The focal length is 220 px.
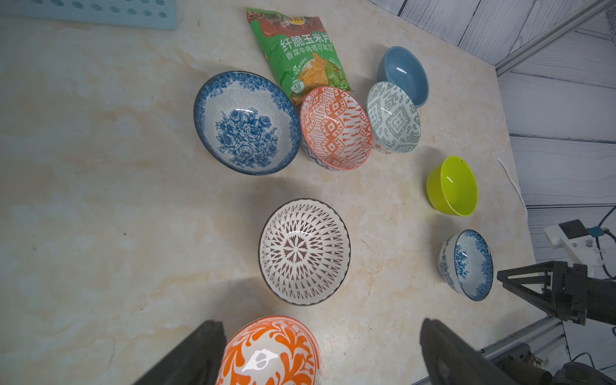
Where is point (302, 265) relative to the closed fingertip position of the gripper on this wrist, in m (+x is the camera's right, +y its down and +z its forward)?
(-0.014, 0.031, 0.191)

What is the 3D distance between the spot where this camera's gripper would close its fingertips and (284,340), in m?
0.198

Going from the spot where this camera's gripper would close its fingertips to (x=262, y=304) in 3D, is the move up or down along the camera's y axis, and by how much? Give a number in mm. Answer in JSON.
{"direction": "down", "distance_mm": 73}

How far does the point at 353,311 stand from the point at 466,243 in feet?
0.839

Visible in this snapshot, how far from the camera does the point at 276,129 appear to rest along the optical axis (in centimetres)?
30.5

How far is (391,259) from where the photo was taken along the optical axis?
1.216 ft

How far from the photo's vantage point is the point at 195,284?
0.244 metres

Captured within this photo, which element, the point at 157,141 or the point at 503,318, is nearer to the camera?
the point at 157,141

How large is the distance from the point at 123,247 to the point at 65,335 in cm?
7.9

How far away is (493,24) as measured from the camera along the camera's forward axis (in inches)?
22.55

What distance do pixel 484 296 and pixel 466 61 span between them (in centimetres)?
59.8

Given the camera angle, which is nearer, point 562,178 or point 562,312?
point 562,312

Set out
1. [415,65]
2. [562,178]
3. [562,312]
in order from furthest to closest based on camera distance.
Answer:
[562,178], [415,65], [562,312]

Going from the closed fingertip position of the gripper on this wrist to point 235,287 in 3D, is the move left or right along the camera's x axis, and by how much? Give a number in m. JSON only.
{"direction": "left", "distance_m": 0.093}

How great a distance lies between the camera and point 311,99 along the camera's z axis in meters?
0.304

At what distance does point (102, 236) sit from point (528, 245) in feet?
2.921

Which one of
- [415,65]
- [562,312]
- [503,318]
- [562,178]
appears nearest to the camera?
[562,312]

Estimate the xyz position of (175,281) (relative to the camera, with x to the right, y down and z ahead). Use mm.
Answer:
(-151, 84, 237)

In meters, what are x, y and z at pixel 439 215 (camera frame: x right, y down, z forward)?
(0.260, 0.030, 0.445)

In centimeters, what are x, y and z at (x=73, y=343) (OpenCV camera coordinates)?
(-21.9, 12.2, 19.6)

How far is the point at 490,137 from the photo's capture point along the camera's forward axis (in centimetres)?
60.2

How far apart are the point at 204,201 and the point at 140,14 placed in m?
0.211

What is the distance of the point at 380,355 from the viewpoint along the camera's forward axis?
33.0cm

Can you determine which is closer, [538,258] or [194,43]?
[194,43]

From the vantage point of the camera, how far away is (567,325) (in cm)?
57.9

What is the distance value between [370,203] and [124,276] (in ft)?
1.102

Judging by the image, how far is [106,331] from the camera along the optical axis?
0.676 feet
